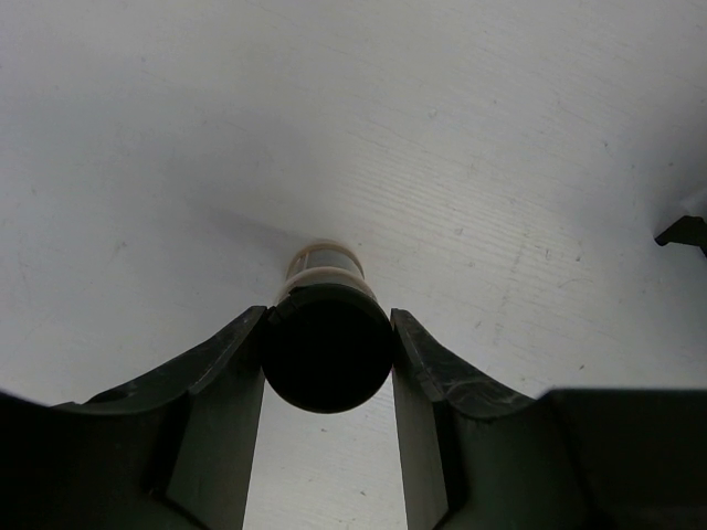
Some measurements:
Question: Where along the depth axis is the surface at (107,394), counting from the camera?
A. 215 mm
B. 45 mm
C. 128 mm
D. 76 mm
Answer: D

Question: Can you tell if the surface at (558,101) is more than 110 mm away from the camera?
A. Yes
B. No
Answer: A

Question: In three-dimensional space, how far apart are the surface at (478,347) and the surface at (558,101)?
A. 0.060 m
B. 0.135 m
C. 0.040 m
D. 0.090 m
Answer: B

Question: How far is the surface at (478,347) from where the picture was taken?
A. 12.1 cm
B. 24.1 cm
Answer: B

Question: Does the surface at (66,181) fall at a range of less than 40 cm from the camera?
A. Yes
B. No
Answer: A

